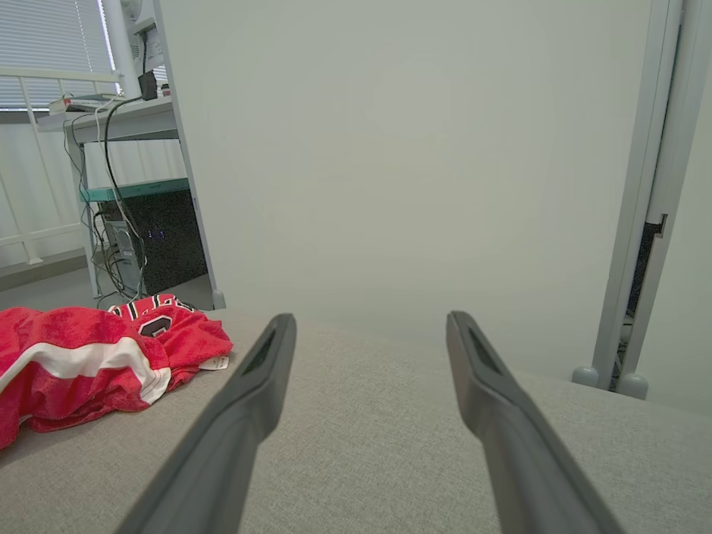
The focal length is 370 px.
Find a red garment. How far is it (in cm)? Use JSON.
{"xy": [61, 365], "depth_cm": 32.3}
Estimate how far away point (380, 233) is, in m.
0.748
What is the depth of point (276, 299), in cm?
96.1
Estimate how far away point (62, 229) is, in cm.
186.5
